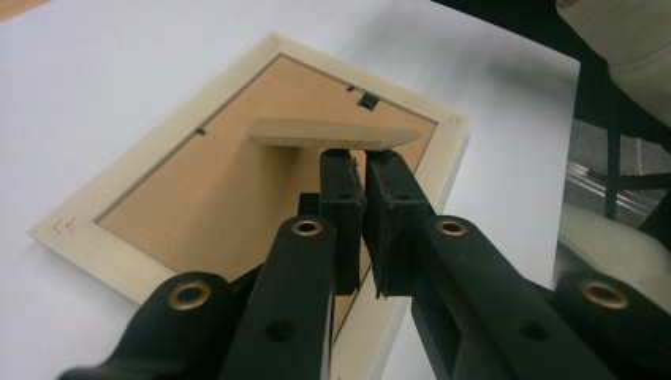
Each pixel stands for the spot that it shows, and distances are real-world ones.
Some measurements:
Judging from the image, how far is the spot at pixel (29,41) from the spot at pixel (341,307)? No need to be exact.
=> I'd say 35 cm.
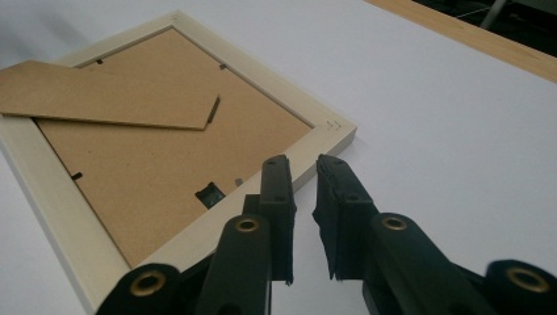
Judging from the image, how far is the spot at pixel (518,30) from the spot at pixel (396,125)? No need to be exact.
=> I'd say 187 cm.
